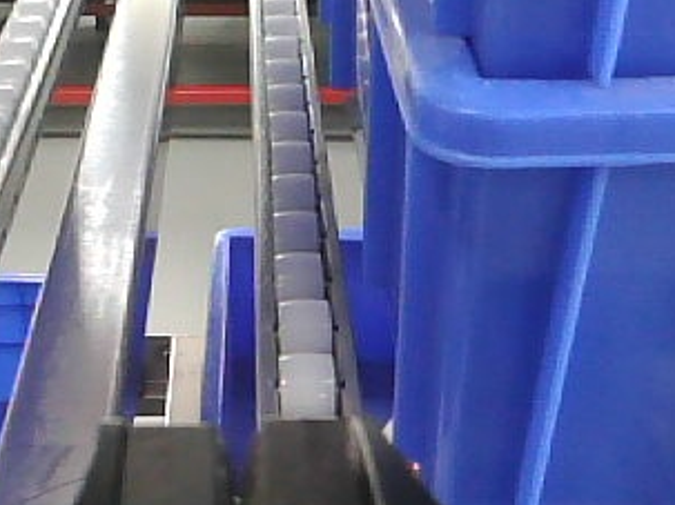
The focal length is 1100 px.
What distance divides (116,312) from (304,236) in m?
0.130

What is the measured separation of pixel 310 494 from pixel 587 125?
0.168m

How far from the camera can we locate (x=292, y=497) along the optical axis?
0.327ft

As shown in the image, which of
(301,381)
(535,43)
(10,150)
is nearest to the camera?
(535,43)

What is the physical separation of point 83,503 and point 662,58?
201mm

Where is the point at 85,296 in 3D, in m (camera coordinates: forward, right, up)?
(0.442, -0.101, -0.018)

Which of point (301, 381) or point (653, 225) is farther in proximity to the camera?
point (301, 381)

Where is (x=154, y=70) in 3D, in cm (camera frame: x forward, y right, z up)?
(67.0, -11.2, 11.3)

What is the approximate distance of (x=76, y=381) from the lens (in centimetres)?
39.1

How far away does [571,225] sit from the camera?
283 mm

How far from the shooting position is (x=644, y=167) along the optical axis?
275 mm

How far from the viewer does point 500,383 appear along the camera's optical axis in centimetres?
31.4

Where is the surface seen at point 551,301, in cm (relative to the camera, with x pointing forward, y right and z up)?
(29.6, 5.5, -1.2)

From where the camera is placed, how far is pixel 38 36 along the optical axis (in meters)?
0.750

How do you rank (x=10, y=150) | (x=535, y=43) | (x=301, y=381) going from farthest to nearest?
(x=10, y=150) > (x=301, y=381) > (x=535, y=43)

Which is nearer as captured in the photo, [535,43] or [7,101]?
[535,43]

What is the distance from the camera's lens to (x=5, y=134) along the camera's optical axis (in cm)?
58.8

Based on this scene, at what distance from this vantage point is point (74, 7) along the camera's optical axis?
33.05 inches

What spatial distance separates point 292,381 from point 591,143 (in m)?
0.211

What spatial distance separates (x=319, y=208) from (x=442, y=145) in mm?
312

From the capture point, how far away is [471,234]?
288 millimetres

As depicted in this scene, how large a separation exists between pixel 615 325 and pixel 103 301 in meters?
0.213
